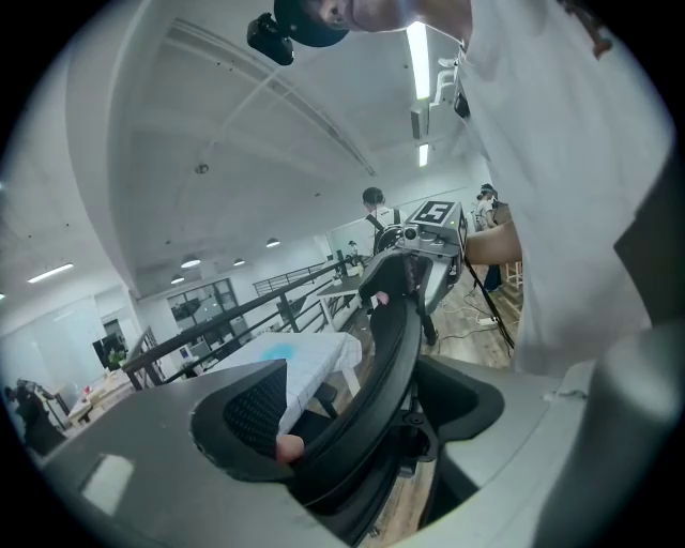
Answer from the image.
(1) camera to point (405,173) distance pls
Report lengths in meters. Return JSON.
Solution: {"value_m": 4.301}
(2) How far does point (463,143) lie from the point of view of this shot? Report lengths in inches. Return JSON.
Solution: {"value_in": 111.3}
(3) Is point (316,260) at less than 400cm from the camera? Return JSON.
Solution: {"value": false}
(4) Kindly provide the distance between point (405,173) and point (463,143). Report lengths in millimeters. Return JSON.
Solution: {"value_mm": 1871}
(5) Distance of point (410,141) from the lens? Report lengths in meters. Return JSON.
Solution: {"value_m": 2.993}
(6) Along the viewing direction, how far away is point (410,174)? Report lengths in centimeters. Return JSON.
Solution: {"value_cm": 426.2}
